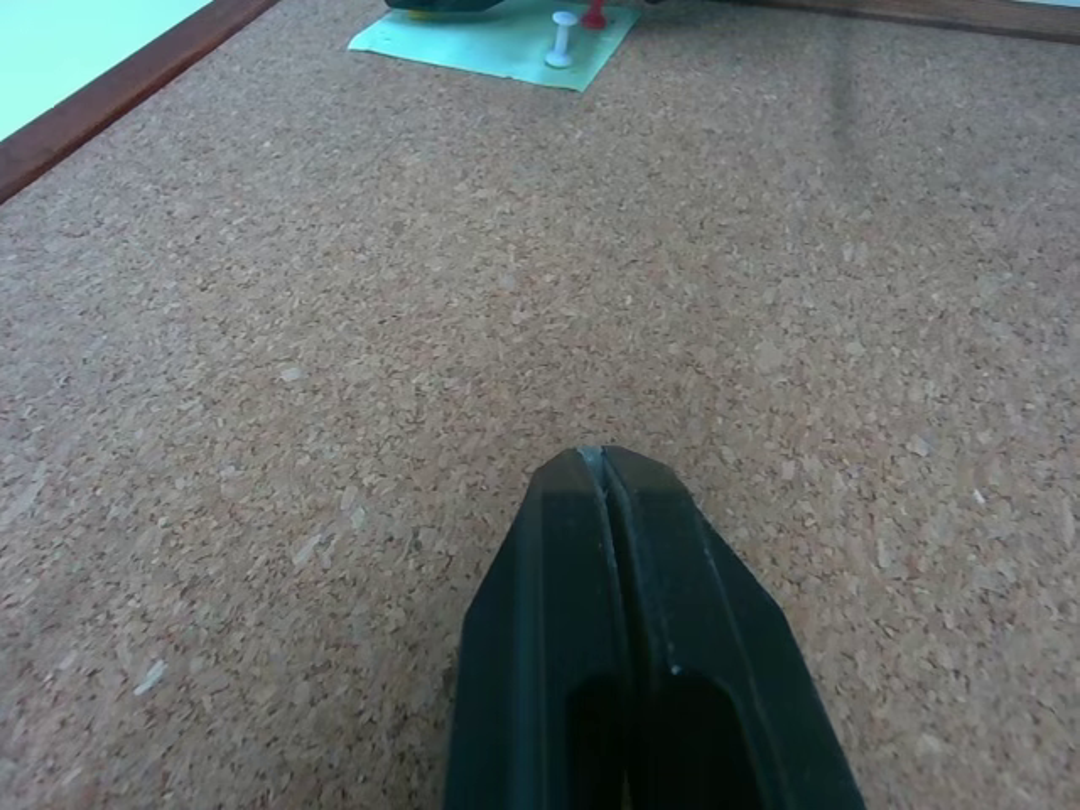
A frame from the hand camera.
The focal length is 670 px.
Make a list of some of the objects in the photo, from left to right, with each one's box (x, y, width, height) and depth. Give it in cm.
1. green paper note: [349, 0, 291, 91], 19.6 cm
2. white push pin: [545, 10, 34, 59], 18.6 cm

